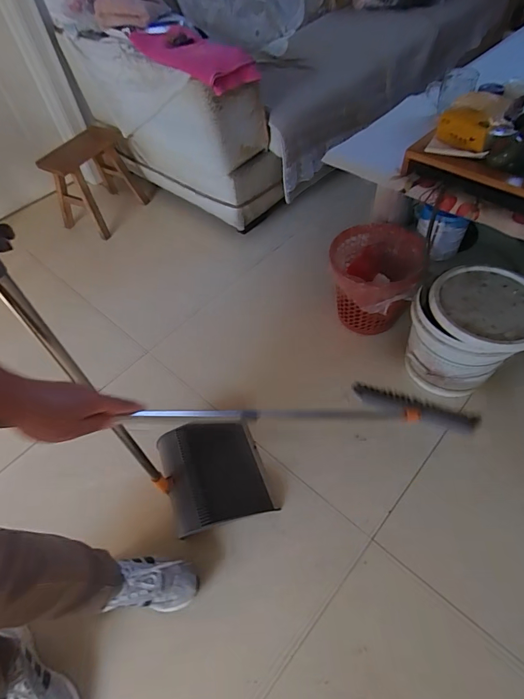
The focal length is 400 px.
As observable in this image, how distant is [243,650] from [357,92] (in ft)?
5.041

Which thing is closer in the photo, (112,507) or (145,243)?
(112,507)

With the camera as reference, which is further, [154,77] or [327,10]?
[327,10]

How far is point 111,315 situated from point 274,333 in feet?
1.992

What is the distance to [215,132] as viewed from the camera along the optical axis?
118.2 cm

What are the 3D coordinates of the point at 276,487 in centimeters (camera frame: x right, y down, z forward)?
(3.4, 33.0, 94.6)

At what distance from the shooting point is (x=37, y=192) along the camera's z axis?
172.7 centimetres

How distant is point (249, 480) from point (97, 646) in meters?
0.440

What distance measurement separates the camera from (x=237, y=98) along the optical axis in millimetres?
1093

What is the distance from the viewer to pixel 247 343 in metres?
1.247

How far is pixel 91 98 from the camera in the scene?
1.510m

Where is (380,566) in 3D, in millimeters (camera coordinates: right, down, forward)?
(244, 447, 815)

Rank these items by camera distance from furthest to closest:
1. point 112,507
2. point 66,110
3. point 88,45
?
point 66,110, point 88,45, point 112,507

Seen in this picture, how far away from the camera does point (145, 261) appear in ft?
5.249

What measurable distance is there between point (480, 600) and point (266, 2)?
182.6cm

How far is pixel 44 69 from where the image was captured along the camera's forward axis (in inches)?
64.48

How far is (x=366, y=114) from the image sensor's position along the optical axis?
1.310 m

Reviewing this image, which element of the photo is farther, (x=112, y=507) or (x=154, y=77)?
(x=154, y=77)

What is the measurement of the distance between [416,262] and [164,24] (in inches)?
39.74

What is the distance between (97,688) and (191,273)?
1.211 meters

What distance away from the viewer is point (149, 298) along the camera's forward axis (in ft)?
4.822

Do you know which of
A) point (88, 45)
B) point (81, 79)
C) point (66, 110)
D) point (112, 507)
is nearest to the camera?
point (112, 507)

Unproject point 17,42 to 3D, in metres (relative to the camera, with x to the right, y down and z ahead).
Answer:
(-0.980, -1.231, 1.586)
